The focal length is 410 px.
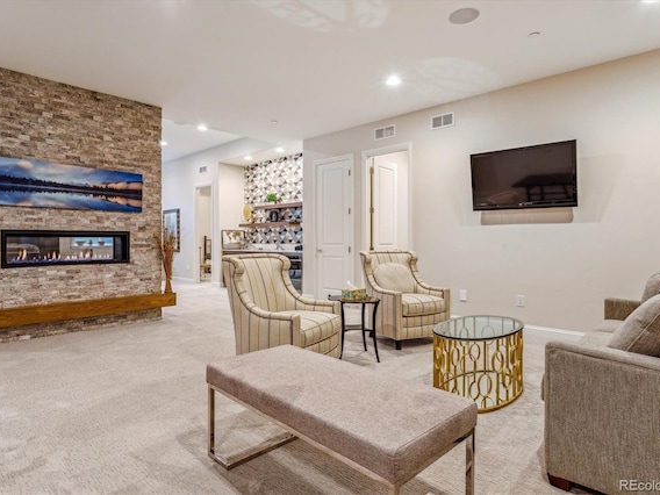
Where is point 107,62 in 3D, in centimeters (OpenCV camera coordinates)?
(-217, -181, 397)

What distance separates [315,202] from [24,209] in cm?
393

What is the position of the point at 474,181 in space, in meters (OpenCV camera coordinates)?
(1.70, -0.77, 4.86)

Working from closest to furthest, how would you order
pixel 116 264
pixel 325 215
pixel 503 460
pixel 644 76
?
1. pixel 503 460
2. pixel 644 76
3. pixel 116 264
4. pixel 325 215

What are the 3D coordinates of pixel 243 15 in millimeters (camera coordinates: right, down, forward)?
(-673, -1800, 3180)

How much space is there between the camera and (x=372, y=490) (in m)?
1.70

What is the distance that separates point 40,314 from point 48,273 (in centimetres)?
49

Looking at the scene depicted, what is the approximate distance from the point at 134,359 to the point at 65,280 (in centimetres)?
176

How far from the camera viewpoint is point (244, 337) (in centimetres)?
293

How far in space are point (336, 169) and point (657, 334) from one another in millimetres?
5316

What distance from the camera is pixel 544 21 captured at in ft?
10.7

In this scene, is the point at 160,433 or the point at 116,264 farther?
the point at 116,264

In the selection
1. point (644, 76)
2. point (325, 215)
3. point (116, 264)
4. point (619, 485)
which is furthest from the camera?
point (325, 215)

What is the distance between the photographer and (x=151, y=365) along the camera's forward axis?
3.37 metres

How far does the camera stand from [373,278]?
4.13m

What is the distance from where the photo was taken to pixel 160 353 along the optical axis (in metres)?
3.71

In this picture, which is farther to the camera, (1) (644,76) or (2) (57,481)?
(1) (644,76)

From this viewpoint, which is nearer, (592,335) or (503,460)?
(503,460)

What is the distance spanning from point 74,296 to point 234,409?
10.5 ft

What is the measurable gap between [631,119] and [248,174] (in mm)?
7194

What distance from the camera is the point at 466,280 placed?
5065 millimetres

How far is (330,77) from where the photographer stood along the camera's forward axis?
172 inches

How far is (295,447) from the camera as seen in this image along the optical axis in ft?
6.71
